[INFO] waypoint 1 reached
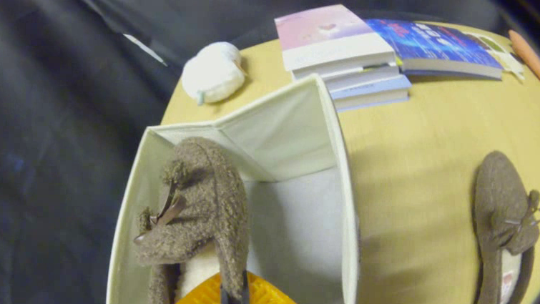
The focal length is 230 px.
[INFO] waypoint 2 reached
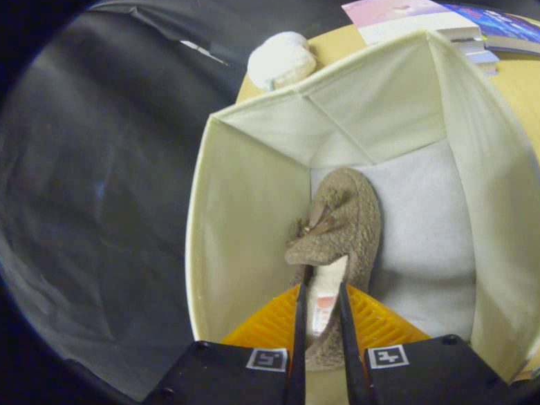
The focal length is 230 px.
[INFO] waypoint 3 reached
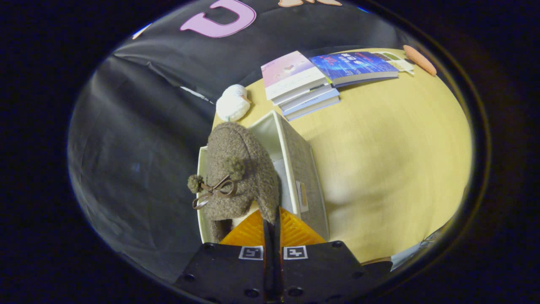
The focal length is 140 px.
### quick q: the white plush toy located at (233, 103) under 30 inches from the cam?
Yes

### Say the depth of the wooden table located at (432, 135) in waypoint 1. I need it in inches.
Somewhere near 10.6 inches.

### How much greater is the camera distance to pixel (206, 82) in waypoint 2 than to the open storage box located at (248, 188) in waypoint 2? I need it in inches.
16.1 inches behind.

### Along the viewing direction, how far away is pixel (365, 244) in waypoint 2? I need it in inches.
6.7 inches or so.

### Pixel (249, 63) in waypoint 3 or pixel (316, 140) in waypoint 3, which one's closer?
Pixel (316, 140) in waypoint 3, I think.

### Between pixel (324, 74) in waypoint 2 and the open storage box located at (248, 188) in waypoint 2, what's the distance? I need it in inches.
The distance is about 4.7 inches.

